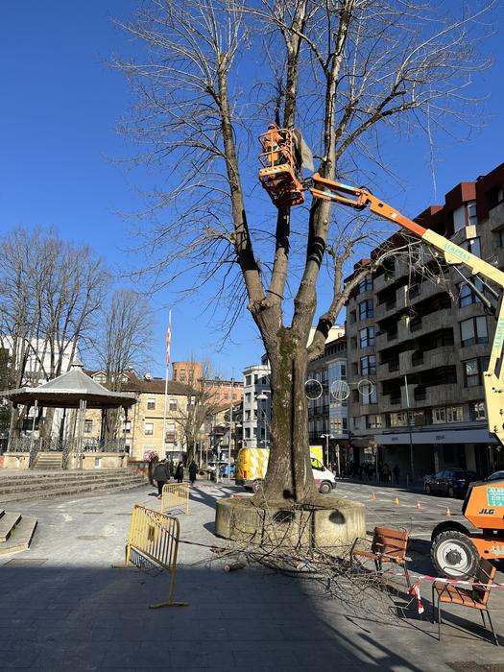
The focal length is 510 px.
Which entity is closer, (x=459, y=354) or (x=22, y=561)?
(x=22, y=561)

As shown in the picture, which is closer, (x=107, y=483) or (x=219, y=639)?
(x=219, y=639)

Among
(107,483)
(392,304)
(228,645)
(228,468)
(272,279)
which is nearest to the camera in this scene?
(228,645)

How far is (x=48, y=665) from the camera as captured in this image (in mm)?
4176

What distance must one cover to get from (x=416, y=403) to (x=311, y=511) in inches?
1381

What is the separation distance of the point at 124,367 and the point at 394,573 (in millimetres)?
35408

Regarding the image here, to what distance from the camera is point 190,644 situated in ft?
15.5

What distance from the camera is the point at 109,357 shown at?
39969mm

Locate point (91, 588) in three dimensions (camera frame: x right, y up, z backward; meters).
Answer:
(-2.08, -3.26, -6.61)

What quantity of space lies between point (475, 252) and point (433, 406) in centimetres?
1239

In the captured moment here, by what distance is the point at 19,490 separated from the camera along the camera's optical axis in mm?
16984

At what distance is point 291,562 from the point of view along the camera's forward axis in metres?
8.16

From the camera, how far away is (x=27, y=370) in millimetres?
47750

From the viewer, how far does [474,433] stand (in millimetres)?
33812

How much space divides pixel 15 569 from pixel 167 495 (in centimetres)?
760

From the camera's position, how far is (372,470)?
158ft

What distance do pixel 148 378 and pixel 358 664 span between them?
187ft

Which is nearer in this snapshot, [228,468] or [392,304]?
[228,468]

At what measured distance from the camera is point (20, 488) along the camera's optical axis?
17031 mm

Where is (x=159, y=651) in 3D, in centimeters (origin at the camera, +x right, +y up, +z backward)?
(-82, -280, -454)

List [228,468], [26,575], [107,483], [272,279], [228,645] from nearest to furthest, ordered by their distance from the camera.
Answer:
[228,645] → [26,575] → [272,279] → [107,483] → [228,468]

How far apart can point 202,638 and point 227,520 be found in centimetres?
488

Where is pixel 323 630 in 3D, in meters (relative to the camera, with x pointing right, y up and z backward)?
(0.73, -3.01, -5.23)
